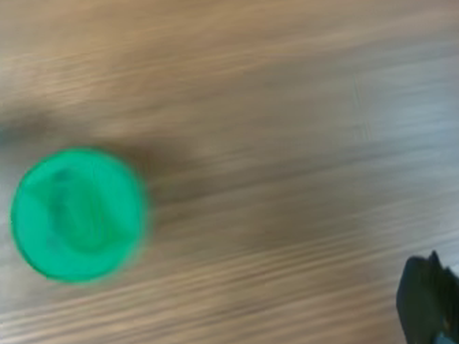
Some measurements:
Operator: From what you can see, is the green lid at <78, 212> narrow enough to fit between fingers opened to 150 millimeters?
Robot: Yes.
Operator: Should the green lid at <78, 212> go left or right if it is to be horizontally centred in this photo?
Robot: Right.
